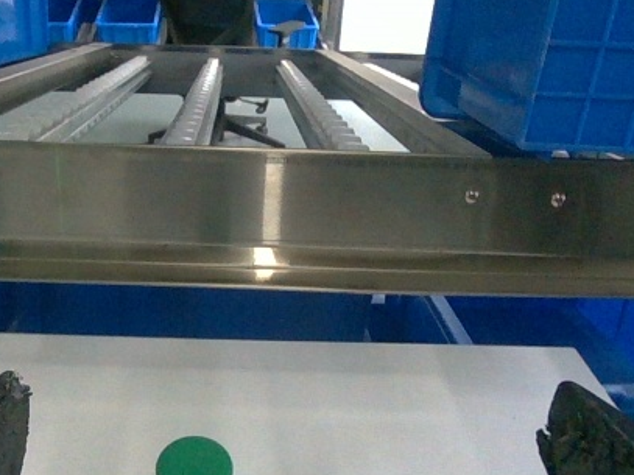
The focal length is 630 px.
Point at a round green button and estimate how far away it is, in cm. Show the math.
Pixel: (193, 467)
Edges: (156, 469), (232, 469)
Apparent span = 232 - 156 = 76 px
Real span: about 3.8 cm
Distance from the camera = focal length * real span / apparent span = 630 * 3.8 / 76 = 31.5 cm
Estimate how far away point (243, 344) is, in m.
0.505
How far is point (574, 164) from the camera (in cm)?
39.7
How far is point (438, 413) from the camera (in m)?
0.448
